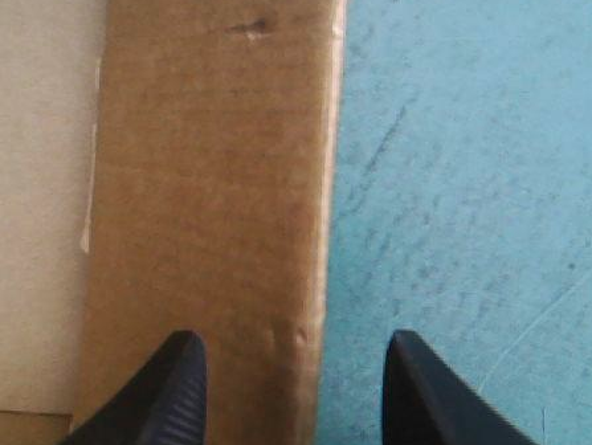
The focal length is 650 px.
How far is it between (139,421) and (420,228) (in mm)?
154

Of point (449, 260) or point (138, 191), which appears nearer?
point (138, 191)

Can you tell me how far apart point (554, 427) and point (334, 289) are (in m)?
0.09

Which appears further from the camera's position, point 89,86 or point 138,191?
point 89,86

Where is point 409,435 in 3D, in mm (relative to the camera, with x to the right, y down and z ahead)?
(17, 32, 102)

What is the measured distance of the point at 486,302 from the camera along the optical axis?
0.23 metres

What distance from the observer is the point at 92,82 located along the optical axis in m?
0.21

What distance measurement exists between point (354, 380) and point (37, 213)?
119 mm

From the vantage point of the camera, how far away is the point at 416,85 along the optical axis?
222 mm

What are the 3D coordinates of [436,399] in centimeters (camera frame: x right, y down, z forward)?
(2.0, 2.5, 9.4)

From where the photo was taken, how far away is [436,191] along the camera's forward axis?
22.5 centimetres

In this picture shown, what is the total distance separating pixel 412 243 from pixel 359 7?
8.2cm

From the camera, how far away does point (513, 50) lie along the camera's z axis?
0.736 ft

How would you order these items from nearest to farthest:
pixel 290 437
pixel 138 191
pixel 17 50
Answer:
pixel 290 437 < pixel 138 191 < pixel 17 50

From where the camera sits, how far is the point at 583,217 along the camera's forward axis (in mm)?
230

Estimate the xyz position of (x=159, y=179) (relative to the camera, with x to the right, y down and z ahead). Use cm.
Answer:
(-3.4, -1.1, 16.2)

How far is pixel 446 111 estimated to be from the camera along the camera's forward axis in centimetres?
22.3

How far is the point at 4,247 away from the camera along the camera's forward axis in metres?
0.21

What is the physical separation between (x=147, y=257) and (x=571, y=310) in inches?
5.92

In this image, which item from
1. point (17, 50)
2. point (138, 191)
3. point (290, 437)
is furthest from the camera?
point (17, 50)

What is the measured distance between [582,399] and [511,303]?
0.04 m

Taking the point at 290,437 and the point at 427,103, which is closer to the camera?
the point at 290,437

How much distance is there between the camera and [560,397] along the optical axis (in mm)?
233
